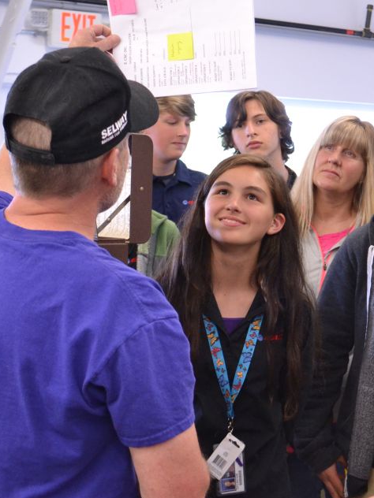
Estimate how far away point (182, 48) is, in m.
2.125
